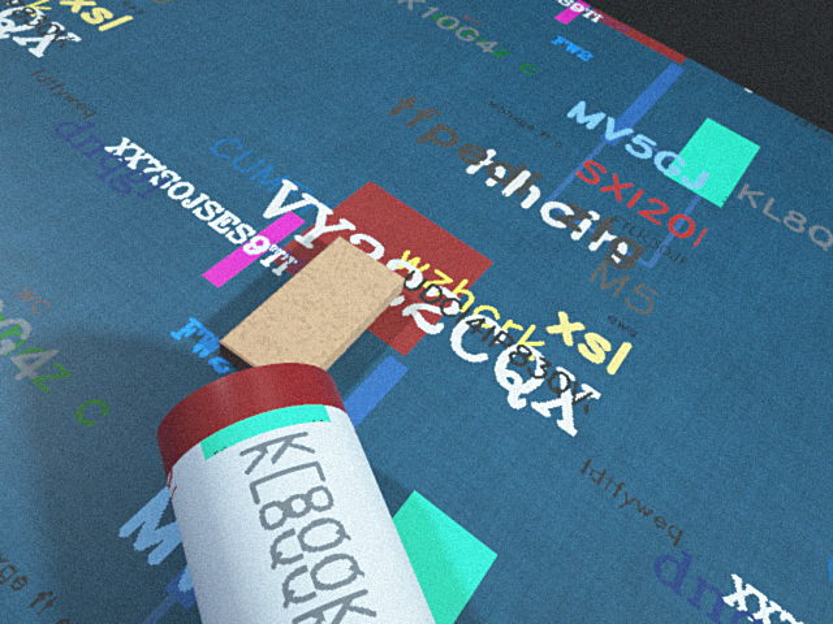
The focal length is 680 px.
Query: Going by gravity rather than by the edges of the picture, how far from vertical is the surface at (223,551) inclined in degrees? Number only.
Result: 47
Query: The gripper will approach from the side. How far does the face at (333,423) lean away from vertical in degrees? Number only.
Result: 48
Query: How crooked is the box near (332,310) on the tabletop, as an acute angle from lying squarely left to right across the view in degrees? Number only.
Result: 56
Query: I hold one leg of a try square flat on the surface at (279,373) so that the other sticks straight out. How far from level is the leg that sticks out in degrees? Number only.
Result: 74
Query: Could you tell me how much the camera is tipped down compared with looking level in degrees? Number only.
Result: 52
